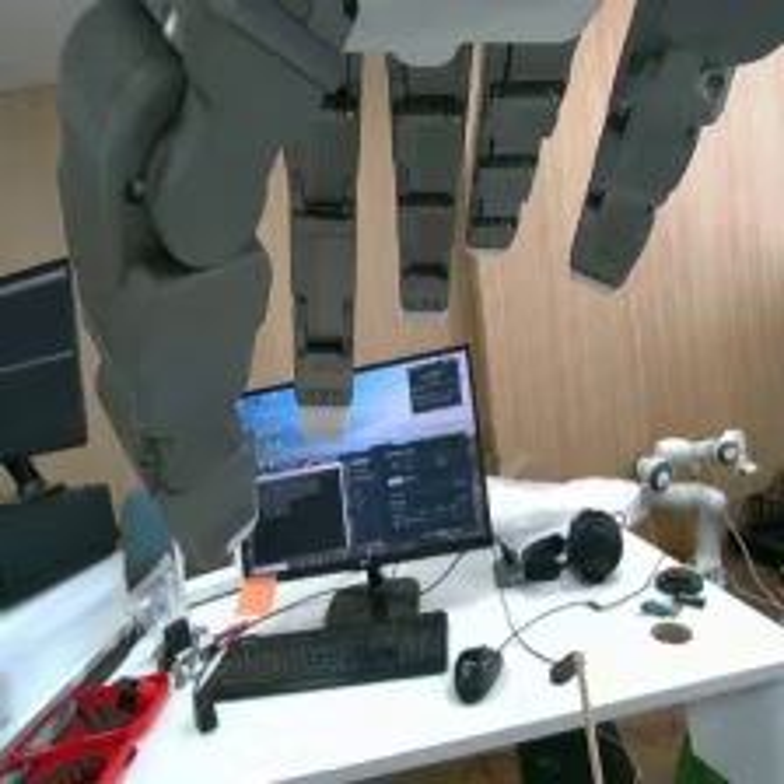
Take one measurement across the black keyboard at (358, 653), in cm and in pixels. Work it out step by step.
Actual span ≈ 42.8 cm
Endpoints: (216, 672), (445, 642)
Span in the image = √((445 - 216)² + (672 - 642)²) = 231 px
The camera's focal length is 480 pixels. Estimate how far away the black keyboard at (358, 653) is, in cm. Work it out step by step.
Depth = focal length · actual span / span in the image = 480 · 42.8 / 231 = 88.9 cm
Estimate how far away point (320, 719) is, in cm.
74.1
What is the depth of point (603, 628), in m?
0.822
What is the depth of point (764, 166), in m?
2.714
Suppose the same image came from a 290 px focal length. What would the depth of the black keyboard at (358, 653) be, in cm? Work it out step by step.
Depth = focal length · actual span / span in the image = 290 · 42.8 / 231 = 53.7 cm
